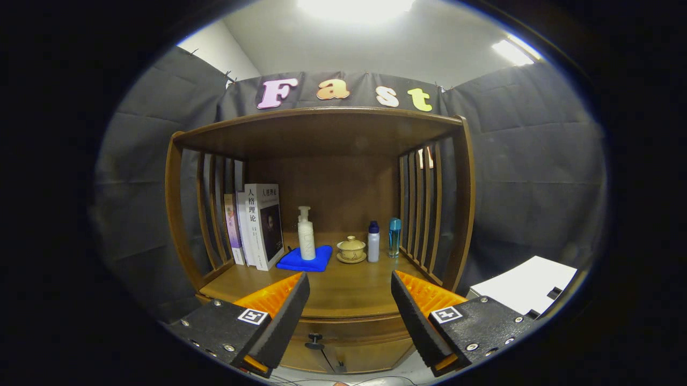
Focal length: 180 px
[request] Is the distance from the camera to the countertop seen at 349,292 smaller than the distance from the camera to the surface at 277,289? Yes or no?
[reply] no
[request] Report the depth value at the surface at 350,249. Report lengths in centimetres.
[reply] 46cm
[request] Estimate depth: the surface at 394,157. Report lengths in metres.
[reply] 0.58m
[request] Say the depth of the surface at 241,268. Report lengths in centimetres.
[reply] 40cm
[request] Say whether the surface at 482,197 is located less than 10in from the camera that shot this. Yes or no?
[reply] no
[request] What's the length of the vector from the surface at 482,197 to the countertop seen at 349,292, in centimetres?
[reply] 100cm
